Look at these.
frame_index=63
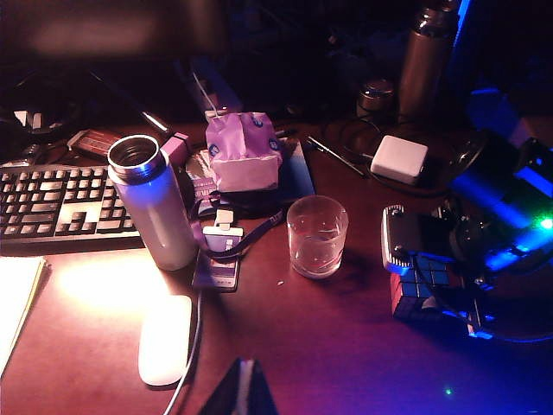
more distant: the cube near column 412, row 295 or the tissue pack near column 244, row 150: the tissue pack
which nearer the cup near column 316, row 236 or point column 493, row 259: point column 493, row 259
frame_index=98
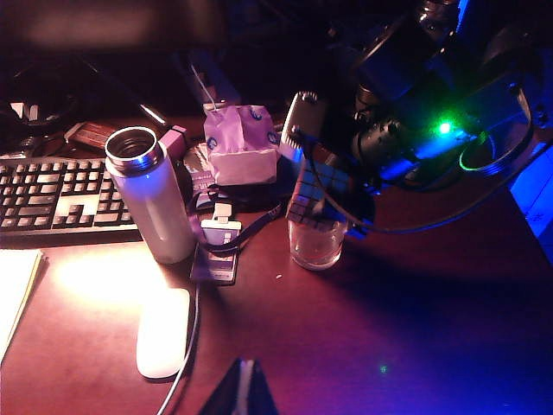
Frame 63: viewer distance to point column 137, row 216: 47.2 cm
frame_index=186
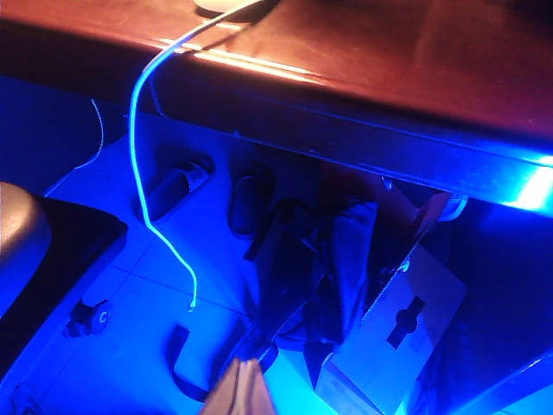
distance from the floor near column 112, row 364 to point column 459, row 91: 92.8 cm
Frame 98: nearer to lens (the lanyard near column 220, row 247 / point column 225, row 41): the lanyard near column 220, row 247
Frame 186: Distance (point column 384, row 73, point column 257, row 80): 8.6 cm
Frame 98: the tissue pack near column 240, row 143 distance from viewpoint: 58.4 cm
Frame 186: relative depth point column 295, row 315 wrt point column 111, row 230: 32.9 cm
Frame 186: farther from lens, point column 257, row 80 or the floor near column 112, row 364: the floor near column 112, row 364
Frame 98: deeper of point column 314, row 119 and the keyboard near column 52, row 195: the keyboard near column 52, row 195
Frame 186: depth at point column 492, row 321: 69.7 cm
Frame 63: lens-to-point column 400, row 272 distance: 39.8 cm
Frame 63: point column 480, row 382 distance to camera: 45.5 cm
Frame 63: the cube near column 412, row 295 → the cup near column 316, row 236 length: 14.5 cm
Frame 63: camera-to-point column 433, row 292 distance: 41.9 cm
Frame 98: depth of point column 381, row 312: 50.9 cm
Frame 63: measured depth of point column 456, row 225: 43.0 cm
